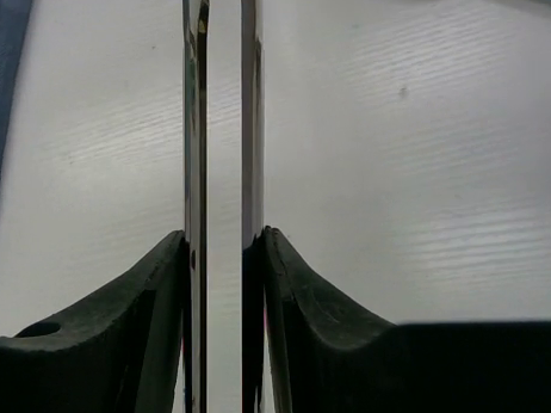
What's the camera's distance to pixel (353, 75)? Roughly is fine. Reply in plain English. Around 264 mm.
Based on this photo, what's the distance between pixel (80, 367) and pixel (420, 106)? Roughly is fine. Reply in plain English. ~243 mm
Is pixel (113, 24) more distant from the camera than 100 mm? yes
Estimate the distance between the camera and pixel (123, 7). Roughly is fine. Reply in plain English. 276 mm from the camera.
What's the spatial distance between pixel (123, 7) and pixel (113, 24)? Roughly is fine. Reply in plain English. ~12 mm
